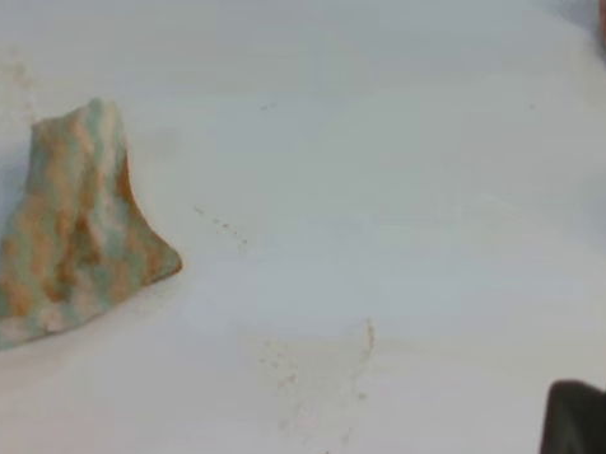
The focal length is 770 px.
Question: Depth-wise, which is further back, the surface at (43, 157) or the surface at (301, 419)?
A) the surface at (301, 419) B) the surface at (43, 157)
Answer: B

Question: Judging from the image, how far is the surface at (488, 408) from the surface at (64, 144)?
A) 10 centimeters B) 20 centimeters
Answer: B

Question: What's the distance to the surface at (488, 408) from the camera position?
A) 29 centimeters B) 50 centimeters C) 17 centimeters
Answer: A

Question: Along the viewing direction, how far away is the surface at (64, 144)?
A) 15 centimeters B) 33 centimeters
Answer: B

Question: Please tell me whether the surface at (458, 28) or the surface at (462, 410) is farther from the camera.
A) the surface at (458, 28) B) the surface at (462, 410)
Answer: A

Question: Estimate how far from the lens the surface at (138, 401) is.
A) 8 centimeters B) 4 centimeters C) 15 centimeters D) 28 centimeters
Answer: D

